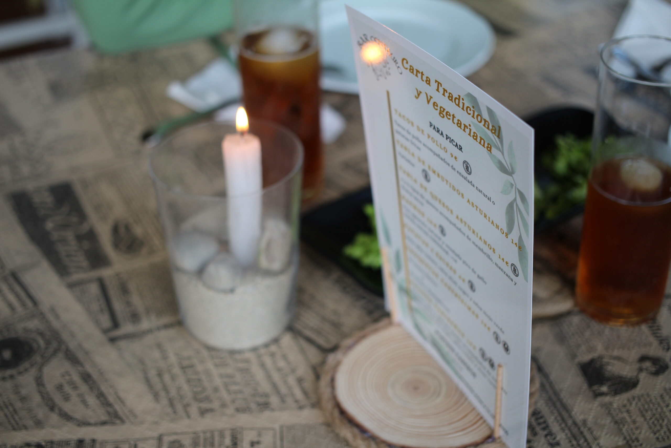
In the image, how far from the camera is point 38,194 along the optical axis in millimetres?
717

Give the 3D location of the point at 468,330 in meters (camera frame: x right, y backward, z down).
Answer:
(0.10, -0.43, 0.08)

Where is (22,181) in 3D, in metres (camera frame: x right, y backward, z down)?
(-0.40, -0.74, -0.05)

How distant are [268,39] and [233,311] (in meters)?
0.31

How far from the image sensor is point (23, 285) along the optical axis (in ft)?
1.97

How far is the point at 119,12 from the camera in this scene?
1146 millimetres

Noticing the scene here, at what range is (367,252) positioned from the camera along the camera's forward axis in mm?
595

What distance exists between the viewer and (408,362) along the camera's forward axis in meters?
0.50

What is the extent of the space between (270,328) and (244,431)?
10 cm

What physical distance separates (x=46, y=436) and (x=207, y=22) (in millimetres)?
875

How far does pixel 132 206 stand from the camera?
71 centimetres

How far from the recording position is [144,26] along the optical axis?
117cm

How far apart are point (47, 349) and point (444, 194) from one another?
0.39 meters

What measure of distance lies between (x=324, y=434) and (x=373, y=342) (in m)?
0.10

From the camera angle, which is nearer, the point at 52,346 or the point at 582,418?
the point at 582,418

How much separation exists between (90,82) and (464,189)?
0.75m

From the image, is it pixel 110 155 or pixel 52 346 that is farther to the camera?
pixel 110 155

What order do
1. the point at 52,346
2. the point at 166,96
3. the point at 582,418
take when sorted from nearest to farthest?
the point at 582,418 → the point at 52,346 → the point at 166,96

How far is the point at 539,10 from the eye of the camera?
1.10 meters

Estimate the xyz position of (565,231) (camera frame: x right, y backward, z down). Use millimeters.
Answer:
(252, -638, 8)

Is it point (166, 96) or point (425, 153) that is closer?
point (425, 153)

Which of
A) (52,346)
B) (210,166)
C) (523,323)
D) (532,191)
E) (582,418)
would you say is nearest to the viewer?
(532,191)

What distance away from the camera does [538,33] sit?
1027 millimetres
